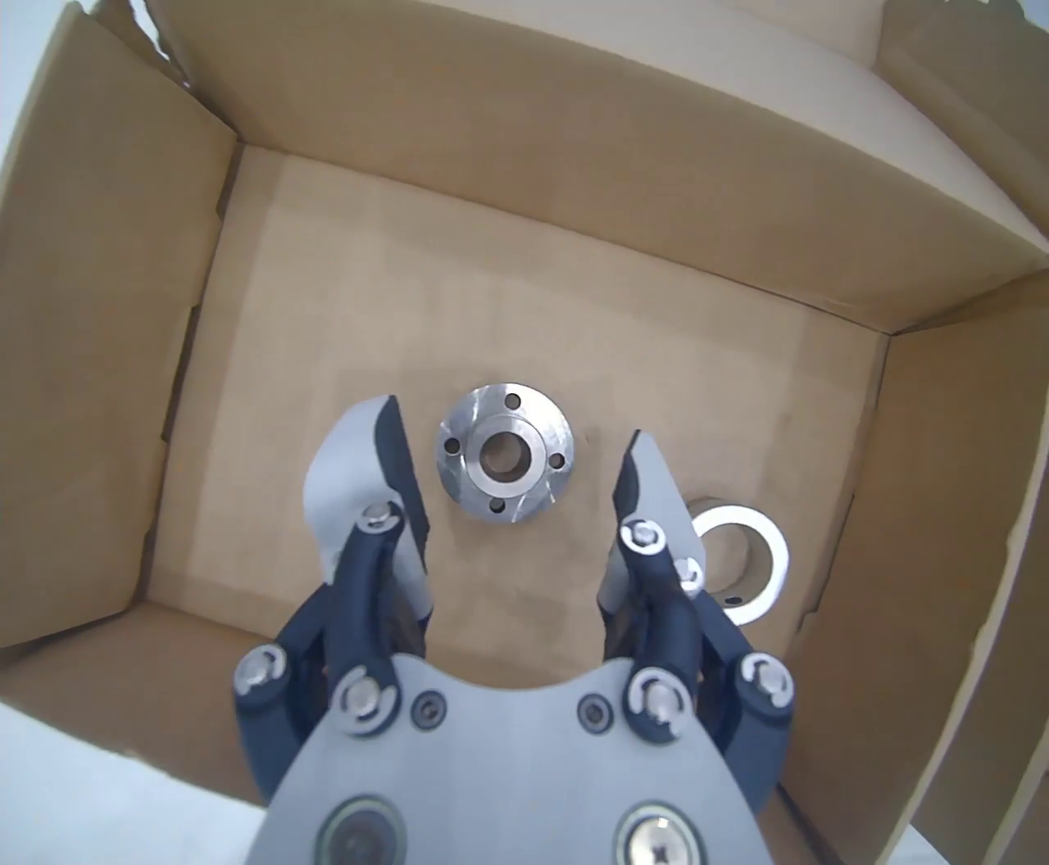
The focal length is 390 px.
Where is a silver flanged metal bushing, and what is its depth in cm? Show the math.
Location: (486, 442)
Opposite edges: (504, 383), (504, 522)
Size in the image = 522 − 383 = 139 px
Physical size ≈ 5.6 cm
Depth = focal length × physical size ÷ size in the image = 390 × 5.6 ÷ 139 = 15.7 cm
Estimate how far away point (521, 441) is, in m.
0.149
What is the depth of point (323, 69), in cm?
12.1
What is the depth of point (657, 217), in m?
0.147
